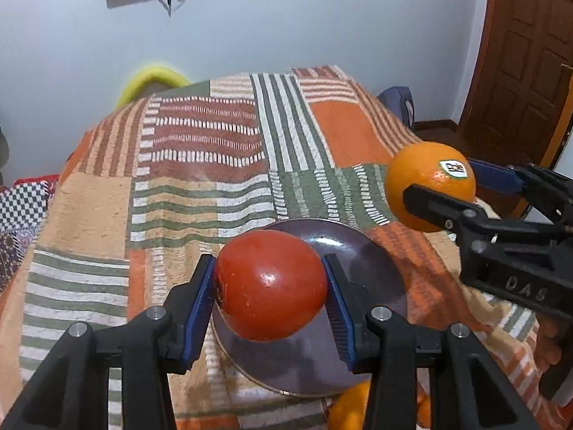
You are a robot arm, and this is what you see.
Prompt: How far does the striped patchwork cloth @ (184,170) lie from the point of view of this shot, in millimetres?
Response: 364

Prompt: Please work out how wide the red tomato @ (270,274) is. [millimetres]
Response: 40

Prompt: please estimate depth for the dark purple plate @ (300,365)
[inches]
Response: 7.8

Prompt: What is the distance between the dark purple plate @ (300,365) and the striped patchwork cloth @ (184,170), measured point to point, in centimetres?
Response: 28.2

